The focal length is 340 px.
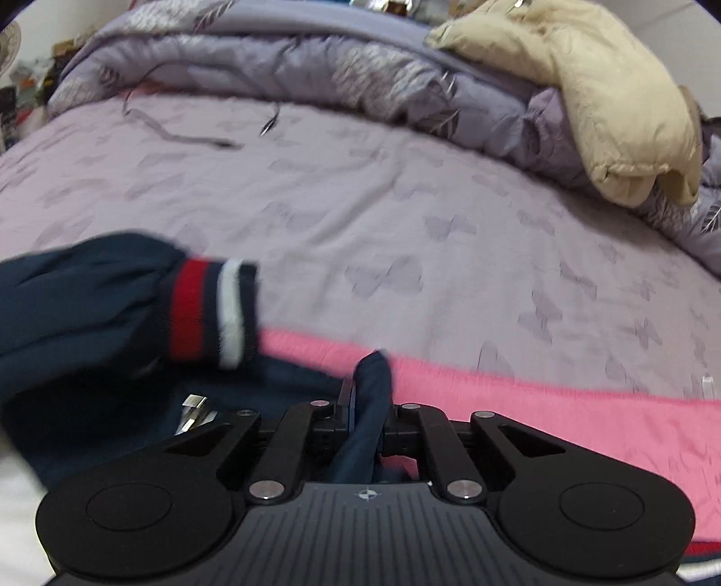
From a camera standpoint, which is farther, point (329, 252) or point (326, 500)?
point (329, 252)

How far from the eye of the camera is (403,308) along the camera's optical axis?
0.680ft

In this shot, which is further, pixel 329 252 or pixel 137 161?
pixel 137 161

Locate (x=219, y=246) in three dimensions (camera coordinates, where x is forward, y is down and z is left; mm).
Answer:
(212, -44, 102)

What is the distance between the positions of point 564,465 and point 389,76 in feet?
1.712

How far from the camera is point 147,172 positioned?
265 millimetres

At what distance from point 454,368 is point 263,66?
540 millimetres

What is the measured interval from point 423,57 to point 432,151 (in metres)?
0.172

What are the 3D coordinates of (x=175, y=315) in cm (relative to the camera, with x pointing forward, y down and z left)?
(12.8, 0.2, 8.3)

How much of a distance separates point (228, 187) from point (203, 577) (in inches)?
11.56

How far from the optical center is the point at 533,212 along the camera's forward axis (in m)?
0.368

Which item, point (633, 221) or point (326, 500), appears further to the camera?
point (633, 221)

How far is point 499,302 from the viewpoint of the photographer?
234mm

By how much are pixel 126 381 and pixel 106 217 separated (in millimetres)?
197

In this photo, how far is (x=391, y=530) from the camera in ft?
0.150

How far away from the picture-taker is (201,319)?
5.17 inches

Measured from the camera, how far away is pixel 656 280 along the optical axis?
1.131ft

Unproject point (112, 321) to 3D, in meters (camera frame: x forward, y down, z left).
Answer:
(0.098, 0.004, 0.095)

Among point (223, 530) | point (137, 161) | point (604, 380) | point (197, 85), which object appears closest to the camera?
point (223, 530)

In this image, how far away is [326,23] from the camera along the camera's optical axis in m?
0.391

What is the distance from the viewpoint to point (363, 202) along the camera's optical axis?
28.6 cm

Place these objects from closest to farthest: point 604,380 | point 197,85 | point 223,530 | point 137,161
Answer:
point 223,530
point 604,380
point 137,161
point 197,85

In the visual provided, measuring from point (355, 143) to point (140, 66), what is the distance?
53.4 centimetres
